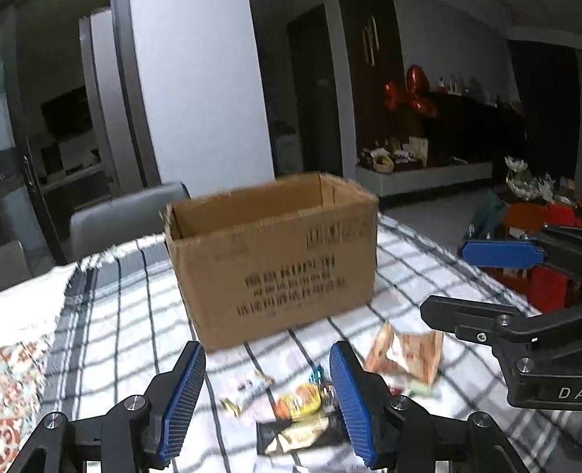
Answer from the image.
(1) how far between pixel <210, 187> and pixel <78, 57>
Measure in meters. Answer in JSON.
Solution: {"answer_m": 2.9}
(2) Tell me the distance from the viewpoint to pixel <382, 123>. Measure in meters. Answer in JSON.
Solution: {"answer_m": 2.6}
(3) Distance of pixel <229, 145> from the lens in meters? Answer in JSON.
Solution: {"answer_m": 1.4}
(4) how far away is pixel <275, 45> from the camera in this shot
Measure in meters. Answer in JSON.
Solution: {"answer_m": 3.1}
(5) What's the front-to-back distance from pixel <157, 95> to pixel <461, 120>, relative to the camera in meters? Answer in JSON.
Solution: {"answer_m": 1.6}
(6) Give the depth of pixel <210, 187> relative to the camera. Measure in meters. Answer in JSON.
Solution: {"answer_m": 1.5}
(7) Where along the depth axis is pixel <78, 57>, counting from the camera in meters? Answer in JSON.
Solution: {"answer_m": 2.2}
